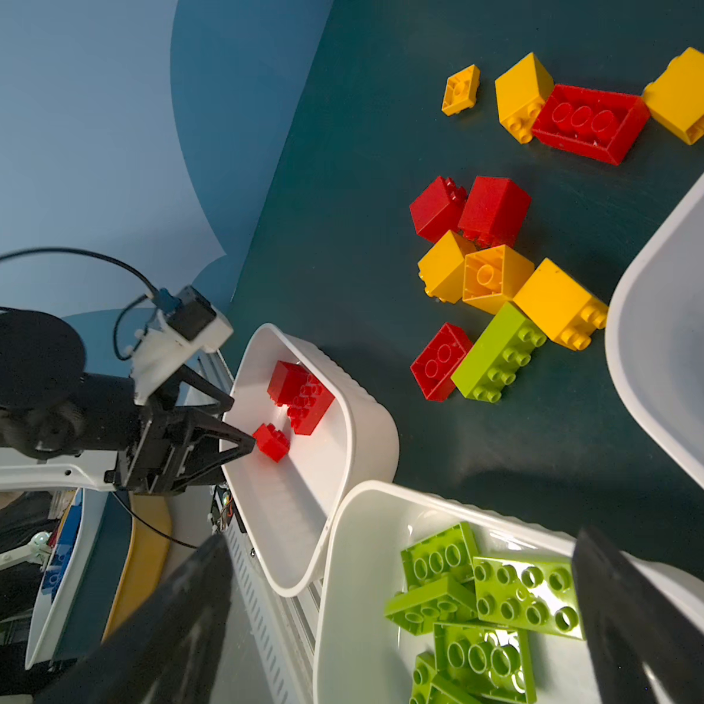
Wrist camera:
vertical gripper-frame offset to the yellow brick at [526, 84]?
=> Up 4.1 inches
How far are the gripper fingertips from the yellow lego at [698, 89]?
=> 10.4 inches
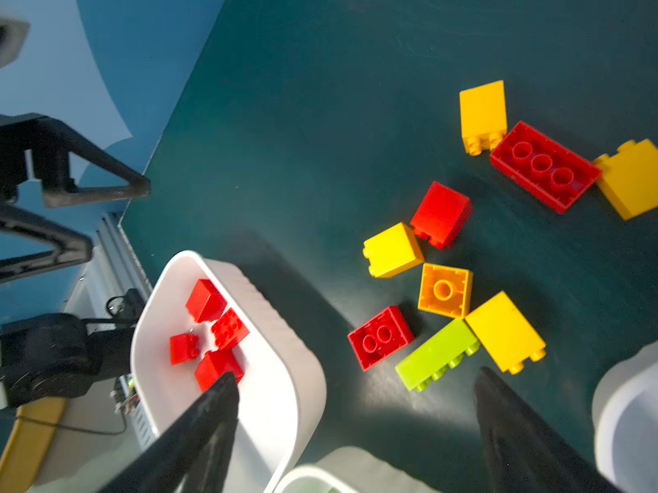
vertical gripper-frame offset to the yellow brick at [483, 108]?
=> Up 2.6 inches
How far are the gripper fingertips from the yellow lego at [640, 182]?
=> 8.6 inches
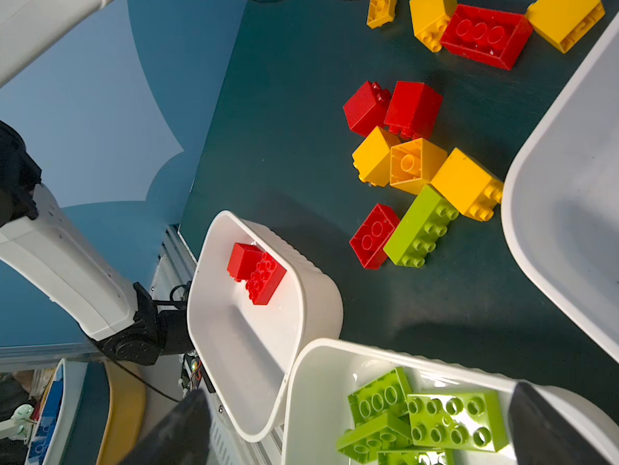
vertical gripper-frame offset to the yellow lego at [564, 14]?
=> Up 3.5 inches
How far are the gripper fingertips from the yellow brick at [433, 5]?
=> 12.1 inches
